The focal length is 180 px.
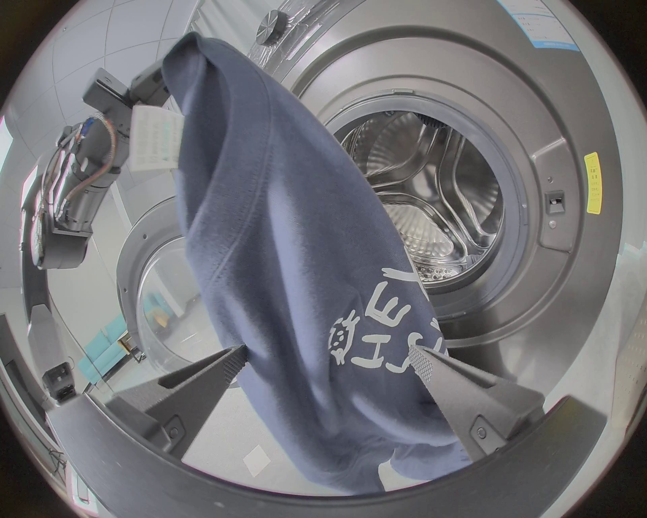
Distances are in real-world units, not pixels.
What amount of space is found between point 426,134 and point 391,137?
0.091 meters

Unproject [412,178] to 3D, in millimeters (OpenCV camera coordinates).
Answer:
(231, -207, 401)

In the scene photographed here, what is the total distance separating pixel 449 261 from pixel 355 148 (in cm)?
43.5

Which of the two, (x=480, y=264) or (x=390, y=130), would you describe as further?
(x=390, y=130)

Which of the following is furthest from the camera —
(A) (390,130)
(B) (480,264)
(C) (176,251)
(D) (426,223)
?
(D) (426,223)

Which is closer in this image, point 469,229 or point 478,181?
point 478,181

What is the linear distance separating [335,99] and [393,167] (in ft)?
1.027

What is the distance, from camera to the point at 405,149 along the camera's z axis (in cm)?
37.3

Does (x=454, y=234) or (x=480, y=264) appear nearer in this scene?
(x=480, y=264)

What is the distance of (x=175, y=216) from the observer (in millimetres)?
257

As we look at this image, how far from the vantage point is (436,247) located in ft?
1.532

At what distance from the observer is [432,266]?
483mm

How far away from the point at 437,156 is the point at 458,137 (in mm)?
70

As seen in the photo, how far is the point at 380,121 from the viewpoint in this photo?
367mm

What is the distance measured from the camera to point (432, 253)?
19.02 inches

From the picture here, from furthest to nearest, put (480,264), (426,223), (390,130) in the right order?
(426,223) → (390,130) → (480,264)

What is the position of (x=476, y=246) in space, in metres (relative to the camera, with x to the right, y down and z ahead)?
(0.410, -0.035, 0.378)

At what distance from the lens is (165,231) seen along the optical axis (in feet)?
0.838

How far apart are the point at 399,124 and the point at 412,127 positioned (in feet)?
0.111

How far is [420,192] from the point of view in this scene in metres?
0.408

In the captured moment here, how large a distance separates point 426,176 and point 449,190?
0.066m

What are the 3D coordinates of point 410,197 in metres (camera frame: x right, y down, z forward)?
(0.237, -0.169, 0.437)

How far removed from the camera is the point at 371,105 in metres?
0.143
